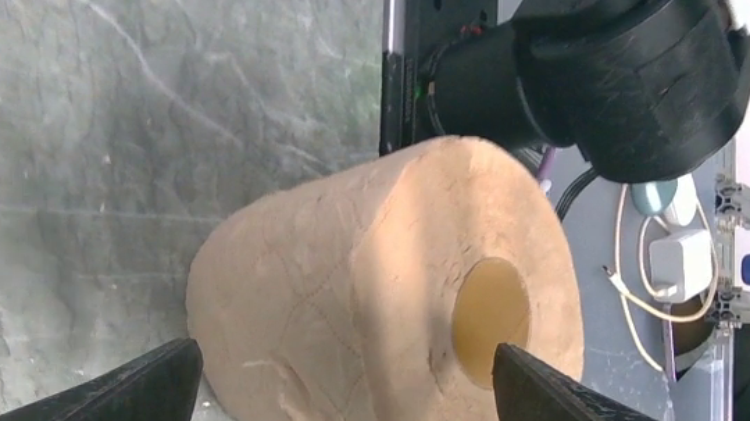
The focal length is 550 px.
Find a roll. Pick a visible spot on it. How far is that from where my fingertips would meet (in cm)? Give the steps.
Where the fingertips would meet: pixel (371, 358), depth ≈ 14.9 cm
Roll: pixel (354, 300), depth ≈ 13.5 cm
Ahead = object depth - fingertip depth = 13.5 - 14.9 = -1.4 cm
Right of the fingertips ≈ -0.4 cm
Down from the fingertips ≈ -1.6 cm
Distance = sqrt(ahead^2 + right^2 + down^2) = sqrt((-1.4)^2 + (-0.4)^2 + (-1.6)^2) = 2.2 cm
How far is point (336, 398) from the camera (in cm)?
14.7
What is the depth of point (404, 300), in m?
0.144
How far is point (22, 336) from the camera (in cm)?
17.9
